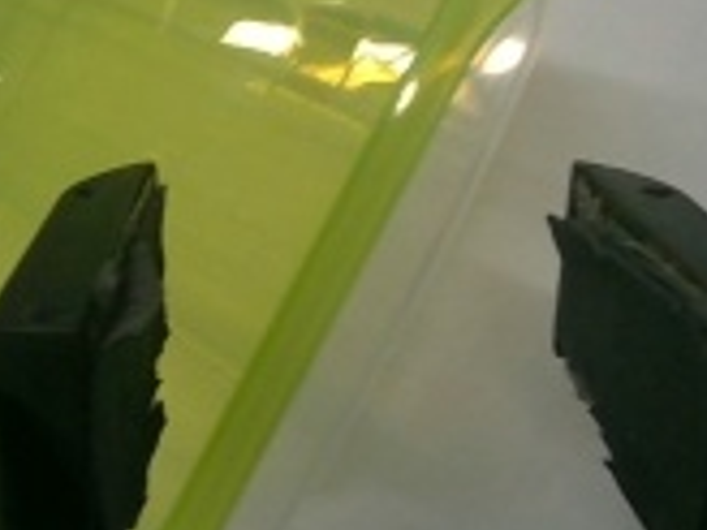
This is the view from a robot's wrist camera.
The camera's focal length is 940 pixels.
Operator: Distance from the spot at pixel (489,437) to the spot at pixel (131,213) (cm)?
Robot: Straight line: 7.8 cm.
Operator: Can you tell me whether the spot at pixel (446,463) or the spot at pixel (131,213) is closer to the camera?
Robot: The spot at pixel (131,213) is nearer.
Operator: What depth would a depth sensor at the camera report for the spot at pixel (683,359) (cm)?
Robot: Somewhere near 7.9 cm.
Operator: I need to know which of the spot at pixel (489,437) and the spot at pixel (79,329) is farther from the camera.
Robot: Farther: the spot at pixel (489,437)
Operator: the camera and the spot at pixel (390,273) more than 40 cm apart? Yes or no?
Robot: no
